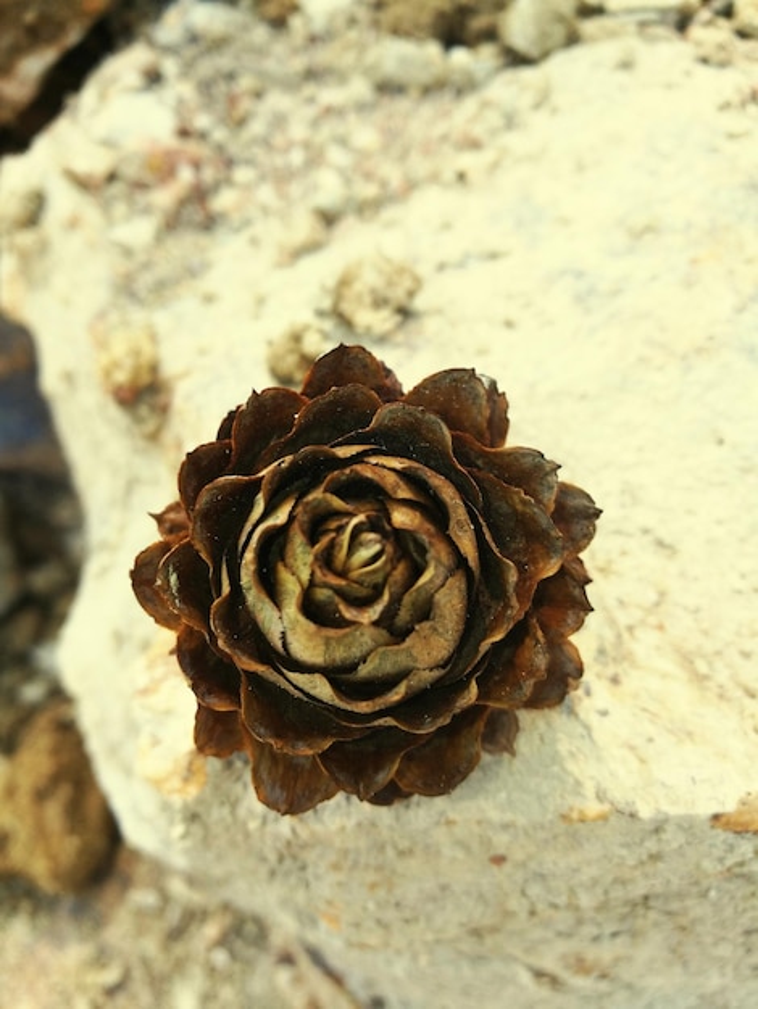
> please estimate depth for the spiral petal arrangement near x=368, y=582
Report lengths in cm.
Approximately 18.8 centimetres.
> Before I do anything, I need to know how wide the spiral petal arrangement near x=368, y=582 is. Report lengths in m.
I'd say 0.058 metres.
